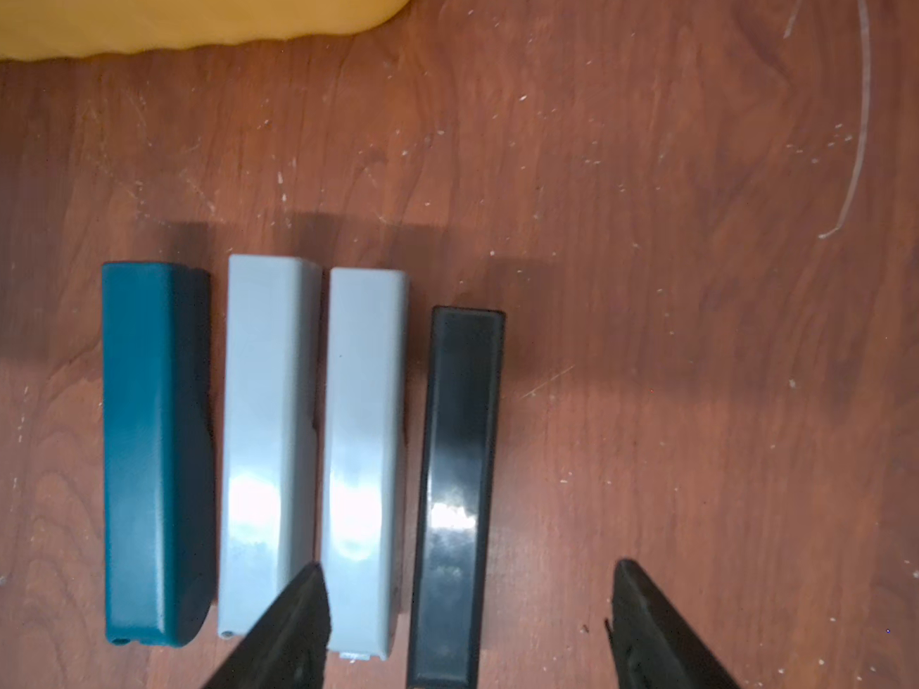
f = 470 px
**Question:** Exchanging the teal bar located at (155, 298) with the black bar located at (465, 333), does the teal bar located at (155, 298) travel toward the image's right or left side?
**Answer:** right

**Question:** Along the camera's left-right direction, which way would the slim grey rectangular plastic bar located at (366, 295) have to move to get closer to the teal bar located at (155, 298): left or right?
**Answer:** left

